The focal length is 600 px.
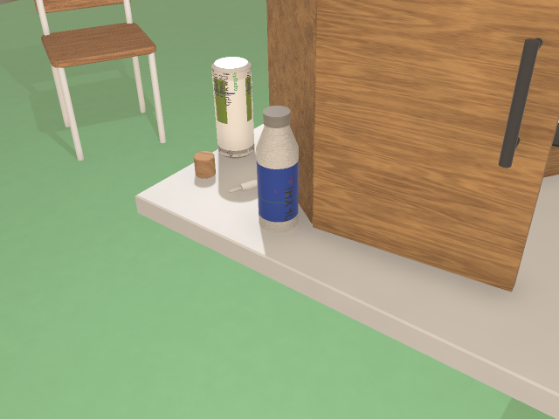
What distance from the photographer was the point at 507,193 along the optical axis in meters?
0.561

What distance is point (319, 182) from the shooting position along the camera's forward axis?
2.209ft

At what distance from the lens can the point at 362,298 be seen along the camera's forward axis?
61.0 cm

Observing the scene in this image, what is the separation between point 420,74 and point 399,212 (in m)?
0.154

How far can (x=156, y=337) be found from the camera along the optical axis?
1778 millimetres

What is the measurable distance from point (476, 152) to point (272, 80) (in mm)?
311

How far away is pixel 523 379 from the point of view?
0.524 m

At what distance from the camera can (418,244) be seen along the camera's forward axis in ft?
2.111

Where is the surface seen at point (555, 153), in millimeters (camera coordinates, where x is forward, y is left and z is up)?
(831, -381, 78)

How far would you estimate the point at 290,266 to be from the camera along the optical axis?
25.80 inches

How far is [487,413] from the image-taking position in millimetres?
1539

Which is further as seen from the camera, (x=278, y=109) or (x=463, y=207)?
(x=278, y=109)

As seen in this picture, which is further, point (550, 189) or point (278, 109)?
point (550, 189)

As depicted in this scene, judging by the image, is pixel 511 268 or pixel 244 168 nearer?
pixel 511 268

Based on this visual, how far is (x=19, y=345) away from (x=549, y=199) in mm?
1545

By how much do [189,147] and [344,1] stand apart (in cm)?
227.7

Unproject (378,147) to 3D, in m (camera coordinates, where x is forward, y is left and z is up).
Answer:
(0.610, -0.101, 0.063)
